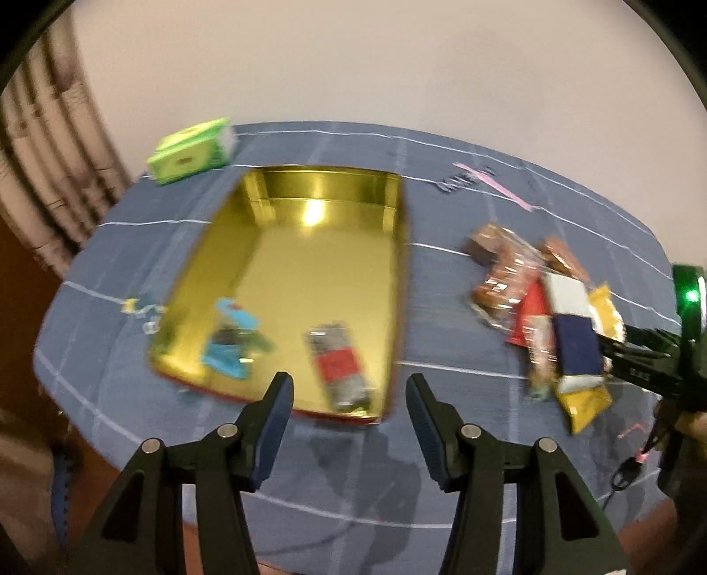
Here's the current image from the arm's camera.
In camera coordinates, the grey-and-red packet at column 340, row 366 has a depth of 17cm.
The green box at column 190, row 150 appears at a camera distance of 31cm.
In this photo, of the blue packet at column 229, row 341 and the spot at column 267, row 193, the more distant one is the spot at column 267, row 193.
